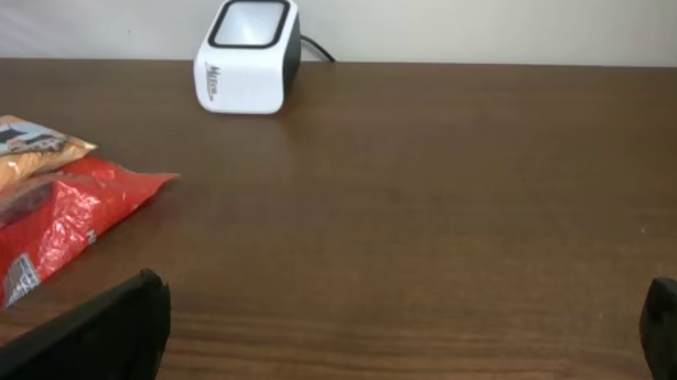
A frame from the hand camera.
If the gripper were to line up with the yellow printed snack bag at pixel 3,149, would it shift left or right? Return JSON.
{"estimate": "left"}
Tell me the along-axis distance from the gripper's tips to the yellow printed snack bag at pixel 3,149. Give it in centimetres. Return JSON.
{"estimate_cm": 25.1}
